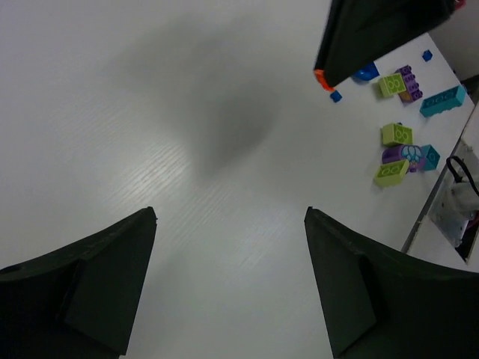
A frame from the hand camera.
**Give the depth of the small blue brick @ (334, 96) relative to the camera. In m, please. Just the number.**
0.443

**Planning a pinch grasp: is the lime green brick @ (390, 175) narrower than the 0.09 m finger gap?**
yes

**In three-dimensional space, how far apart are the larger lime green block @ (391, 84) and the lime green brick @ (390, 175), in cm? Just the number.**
15.9

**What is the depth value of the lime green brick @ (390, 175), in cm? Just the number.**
44.1

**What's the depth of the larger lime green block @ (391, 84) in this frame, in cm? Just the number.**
48.2

